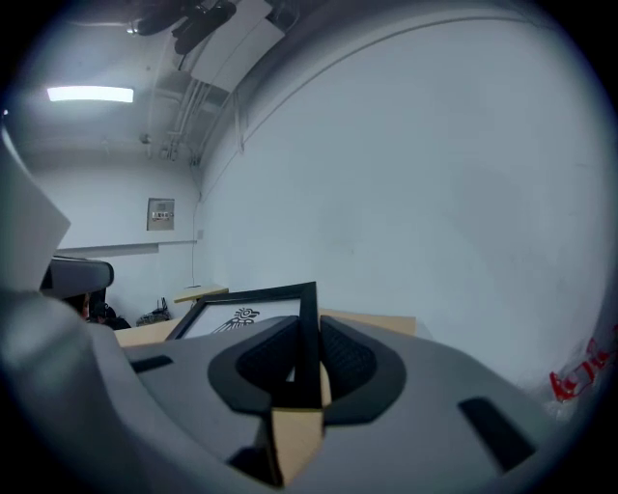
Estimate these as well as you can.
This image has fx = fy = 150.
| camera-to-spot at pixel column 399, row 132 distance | 0.375 m. |
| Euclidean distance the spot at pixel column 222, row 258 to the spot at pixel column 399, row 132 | 1.589 m. |
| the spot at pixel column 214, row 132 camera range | 1.423 m. |
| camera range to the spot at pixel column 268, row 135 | 0.794 m. |
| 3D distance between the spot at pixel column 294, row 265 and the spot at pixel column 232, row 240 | 0.740 m. |
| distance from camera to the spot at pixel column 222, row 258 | 1.321 m. |
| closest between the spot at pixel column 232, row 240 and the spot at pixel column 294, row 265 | The spot at pixel column 294, row 265. |
